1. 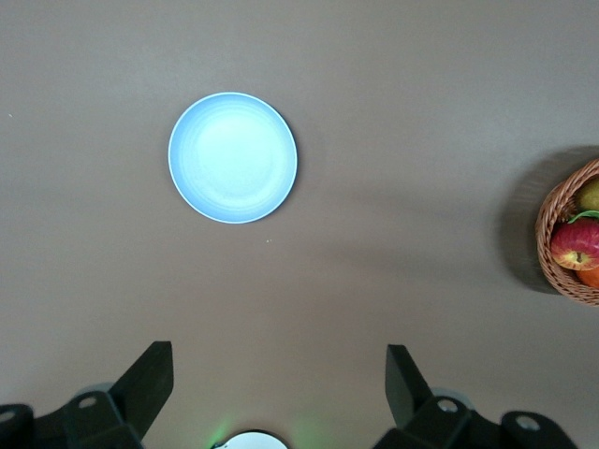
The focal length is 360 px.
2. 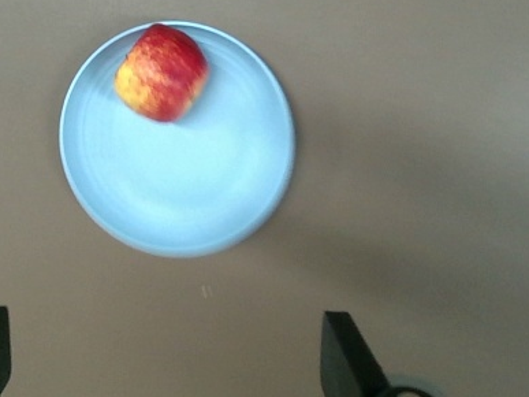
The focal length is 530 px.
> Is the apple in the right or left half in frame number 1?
right
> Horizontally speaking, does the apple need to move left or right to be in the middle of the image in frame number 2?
right
